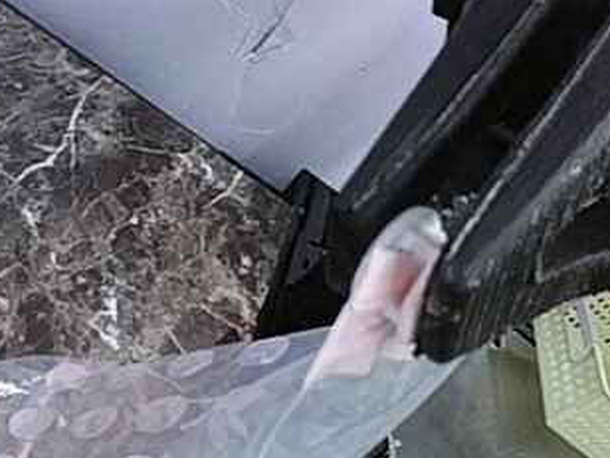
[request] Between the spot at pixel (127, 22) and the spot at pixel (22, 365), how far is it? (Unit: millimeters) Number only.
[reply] 431
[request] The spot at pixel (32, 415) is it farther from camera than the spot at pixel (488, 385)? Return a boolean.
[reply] False
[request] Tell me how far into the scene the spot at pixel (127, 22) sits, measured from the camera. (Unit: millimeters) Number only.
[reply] 691
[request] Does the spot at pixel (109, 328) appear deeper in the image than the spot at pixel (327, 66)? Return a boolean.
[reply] False
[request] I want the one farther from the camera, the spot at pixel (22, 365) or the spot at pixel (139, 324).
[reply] spot at pixel (139, 324)
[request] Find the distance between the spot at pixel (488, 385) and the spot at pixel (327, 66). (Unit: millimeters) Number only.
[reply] 380
